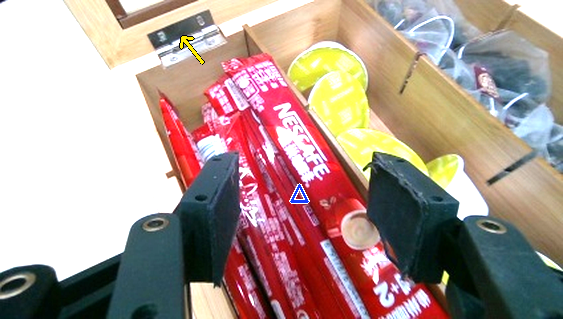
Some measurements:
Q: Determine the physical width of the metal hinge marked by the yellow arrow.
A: About 2.1cm across.
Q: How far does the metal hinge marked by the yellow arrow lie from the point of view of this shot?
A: The camera is 16.7cm from the metal hinge marked by the yellow arrow.
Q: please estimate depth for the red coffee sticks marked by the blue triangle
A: I'd estimate 12.1cm.
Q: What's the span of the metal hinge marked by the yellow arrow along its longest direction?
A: 3.8cm, roughly.
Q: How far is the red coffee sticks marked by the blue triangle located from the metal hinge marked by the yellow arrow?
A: Estimated: 11.7cm.
